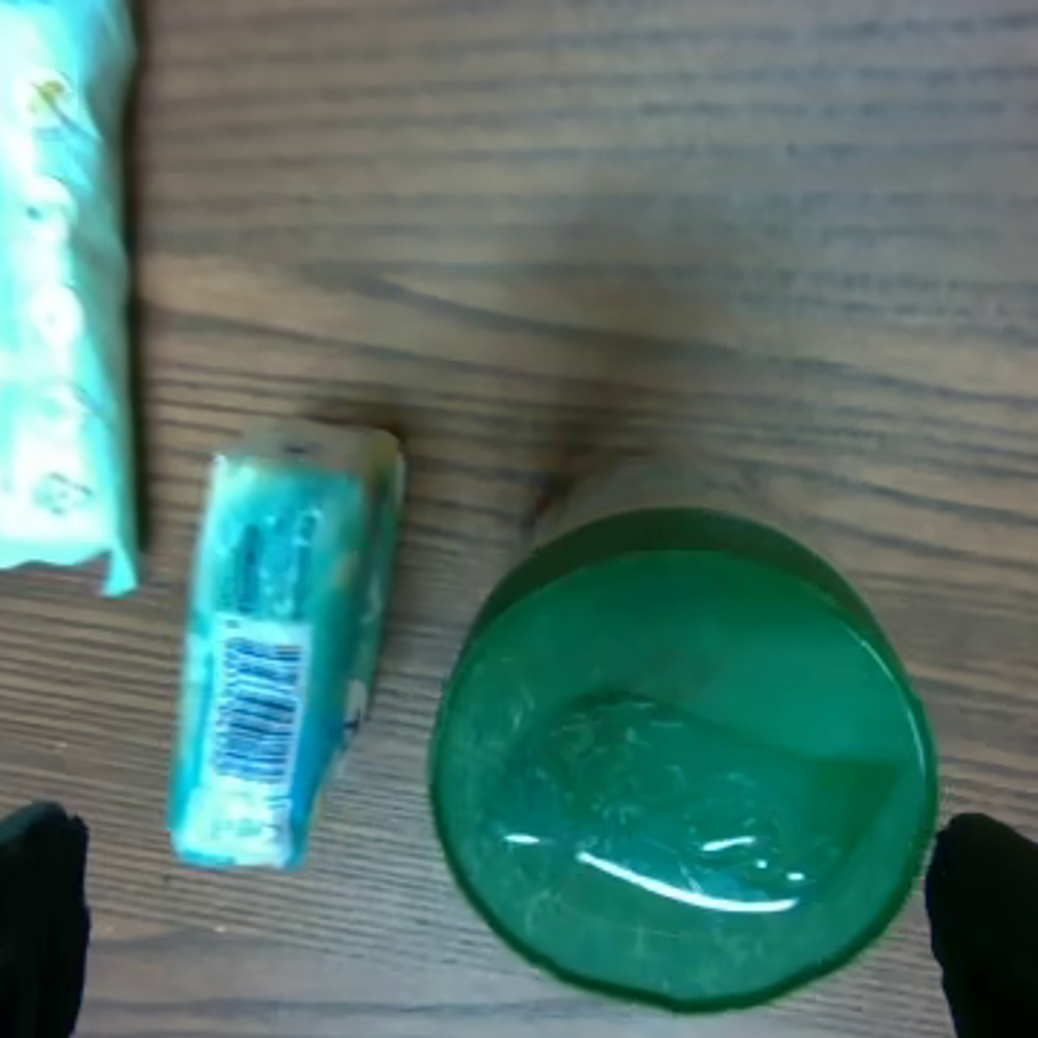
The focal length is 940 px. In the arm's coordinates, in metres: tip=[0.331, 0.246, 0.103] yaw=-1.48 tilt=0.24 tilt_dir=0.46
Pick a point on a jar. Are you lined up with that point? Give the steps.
Jar: at (681, 756)
Going straight down, the gripper lands at: (548, 745)
Offset right in the image ~ 0.017 m
Offset up in the image ~ -0.001 m
Image right, in the arm's axes = (cos(yaw), sin(yaw)) = (cos(-1.48), sin(-1.48)) = (0.091, -0.996)
Image up, in the arm's axes = (-sin(yaw), cos(yaw)) = (0.996, 0.091)
Move = offset right * image right + offset up * image up = 0.017 * (0.091, -0.996) + (-0.001) * (0.996, 0.091) = (0.001, -0.017) m
New position = tip + move = (0.331, 0.246) + (0.001, -0.017) = (0.332, 0.229) m
Distance to move = sqrt(0.001**2 + (-0.017)**2) = 0.017 m
Lined up (within 0.02 m)? 0.017 < 0.02, so yes
